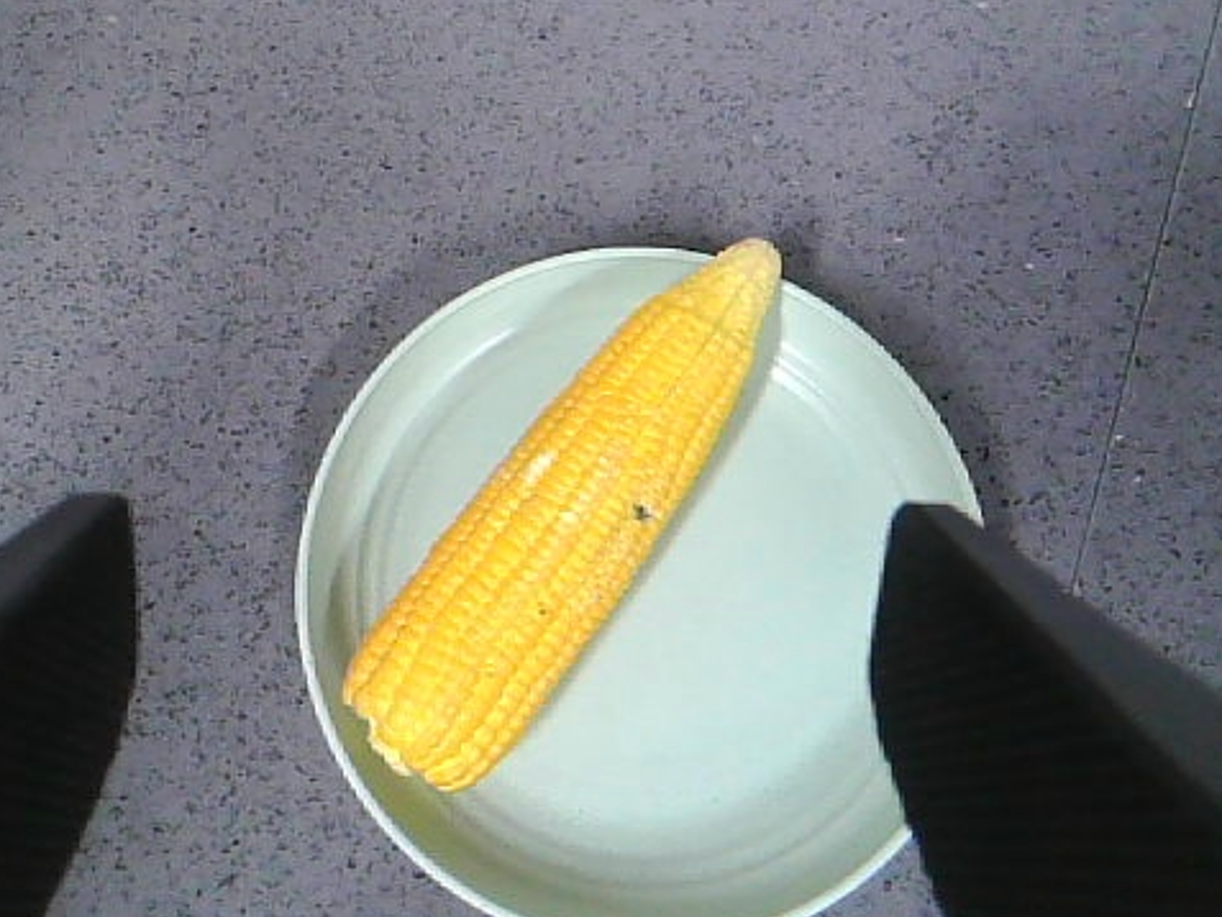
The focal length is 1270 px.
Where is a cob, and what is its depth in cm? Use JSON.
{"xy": [485, 628], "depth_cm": 33.5}
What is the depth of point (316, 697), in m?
0.35
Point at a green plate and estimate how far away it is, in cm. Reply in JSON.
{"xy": [698, 787], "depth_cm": 35.4}
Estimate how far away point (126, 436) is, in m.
0.42
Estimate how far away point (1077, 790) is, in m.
0.08
